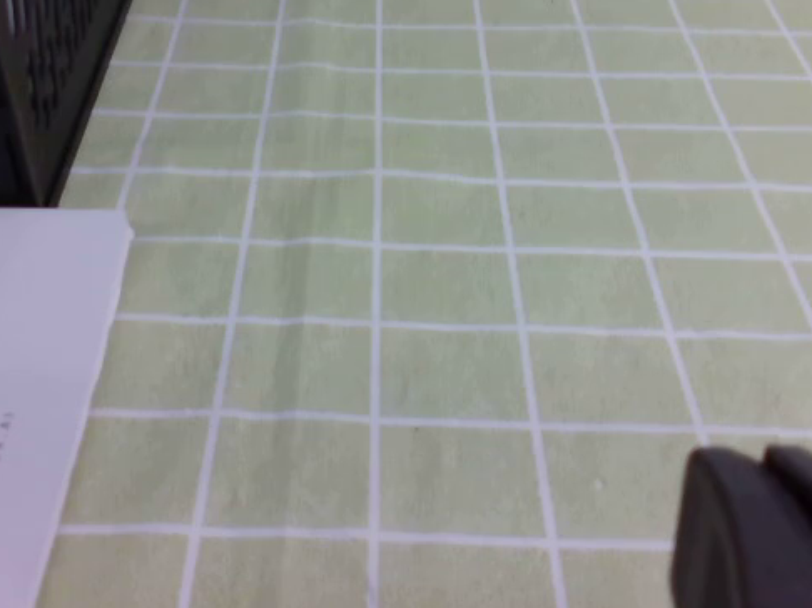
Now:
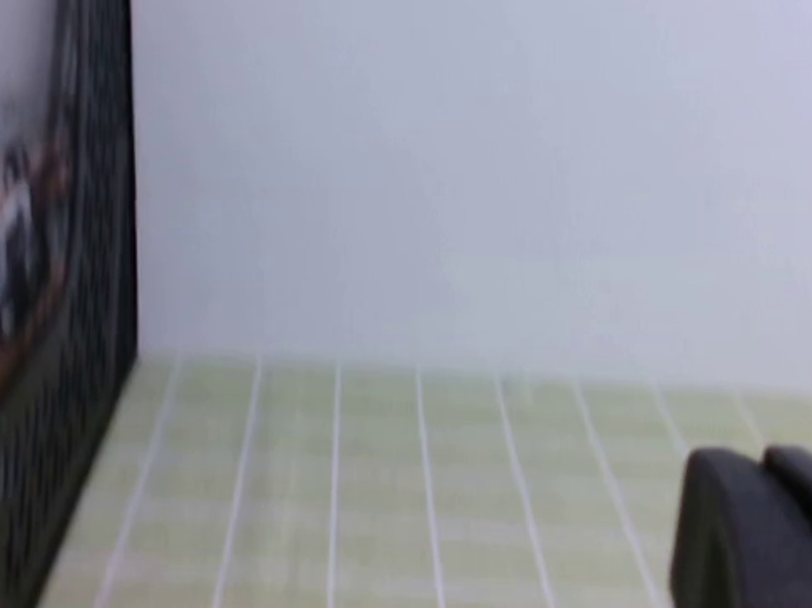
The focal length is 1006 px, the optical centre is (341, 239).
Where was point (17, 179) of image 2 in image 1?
out of view
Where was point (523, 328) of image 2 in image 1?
out of view
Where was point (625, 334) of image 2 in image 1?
out of view
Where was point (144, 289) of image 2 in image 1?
out of view
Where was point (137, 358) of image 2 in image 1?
out of view
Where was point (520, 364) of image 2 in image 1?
out of view
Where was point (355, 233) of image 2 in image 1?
out of view
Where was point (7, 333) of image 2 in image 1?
out of view
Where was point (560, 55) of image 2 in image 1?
out of view
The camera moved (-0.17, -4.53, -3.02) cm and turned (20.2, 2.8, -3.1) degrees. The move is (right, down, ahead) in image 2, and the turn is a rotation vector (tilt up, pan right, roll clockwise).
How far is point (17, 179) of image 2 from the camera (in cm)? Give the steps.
Match in image 1: out of view, so can't triangulate
Depth by eye ≈ 40.3 cm
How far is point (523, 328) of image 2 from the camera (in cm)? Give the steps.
Match in image 1: out of view, so can't triangulate
Depth by eye ≈ 59.3 cm
